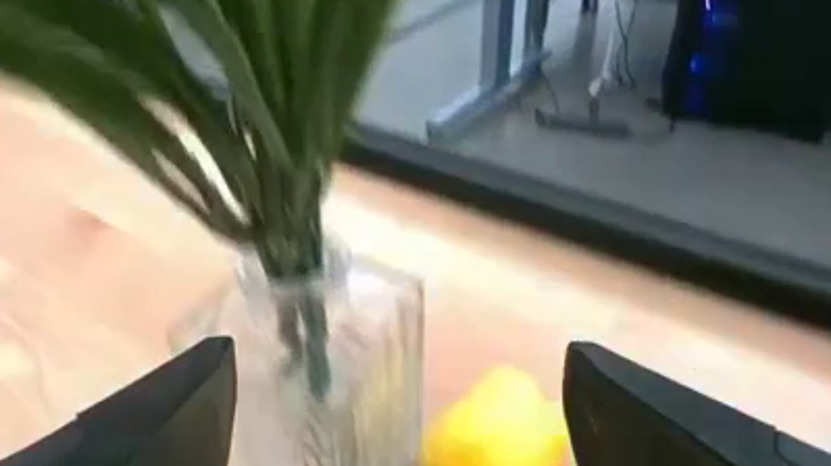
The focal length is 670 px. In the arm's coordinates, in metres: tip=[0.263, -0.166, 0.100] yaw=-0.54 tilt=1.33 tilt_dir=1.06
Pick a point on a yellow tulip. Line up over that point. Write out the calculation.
Yellow tulip: at (498, 448)
Going straight down, the gripper lands: below the picture
Gap right in the picture ≈ 0.025 m
Gap up in the picture ≈ 0.044 m
Picture right, in the arm's axes = (cos(yaw), sin(yaw)) = (cos(-0.54), sin(-0.54)) = (0.858, -0.514)
Picture up, in the arm's axes = (-sin(yaw), cos(yaw)) = (0.514, 0.858)
Move = gap right × picture right + gap up × picture up = 0.025 × (0.858, -0.514) + 0.044 × (0.514, 0.858) = (0.044, 0.025) m
Goal = tip + move = (0.263, -0.166) + (0.044, 0.025) = (0.307, -0.141) m
Distance to move = √(0.044² + 0.025²) = 0.051 m
Lined up to begin with (within 0.02 m)? 0.051 ≥ 0.02, so no
